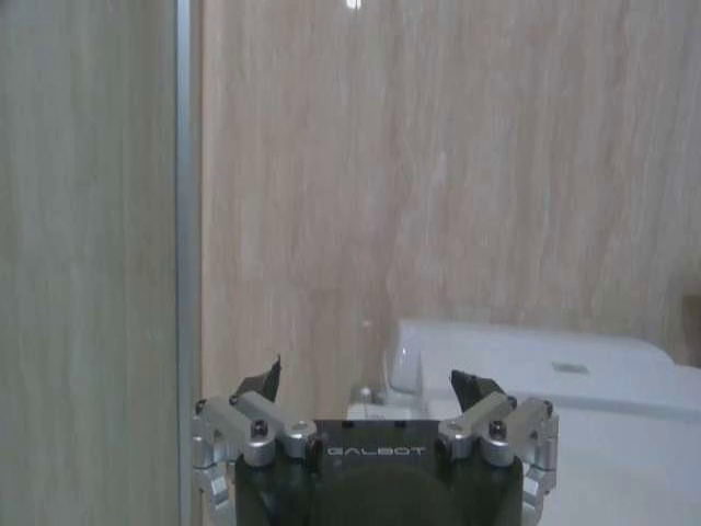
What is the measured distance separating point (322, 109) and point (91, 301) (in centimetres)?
53.3

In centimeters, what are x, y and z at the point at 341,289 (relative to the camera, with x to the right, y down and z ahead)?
(-2.0, 2.7, 67.8)

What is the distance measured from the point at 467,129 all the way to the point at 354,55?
0.233m

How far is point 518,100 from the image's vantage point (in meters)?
0.654

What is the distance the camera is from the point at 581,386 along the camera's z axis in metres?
0.396

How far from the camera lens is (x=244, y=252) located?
2.182ft

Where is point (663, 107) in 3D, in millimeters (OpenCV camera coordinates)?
(564, -221, 639)

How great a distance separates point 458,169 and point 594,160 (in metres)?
0.250

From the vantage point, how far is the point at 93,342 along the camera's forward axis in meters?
0.731

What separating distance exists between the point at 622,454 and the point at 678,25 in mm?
632

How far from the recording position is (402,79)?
65.5 centimetres

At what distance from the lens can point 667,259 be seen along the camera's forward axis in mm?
657

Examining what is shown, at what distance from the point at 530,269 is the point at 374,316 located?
12.12 inches

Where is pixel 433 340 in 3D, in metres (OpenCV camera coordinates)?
(0.116, 0.075, 0.512)

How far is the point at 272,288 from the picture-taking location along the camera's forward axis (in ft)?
2.200

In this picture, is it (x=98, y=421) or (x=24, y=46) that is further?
(x=98, y=421)

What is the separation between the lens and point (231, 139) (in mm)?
653

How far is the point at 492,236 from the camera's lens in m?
0.680

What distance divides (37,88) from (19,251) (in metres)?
0.221
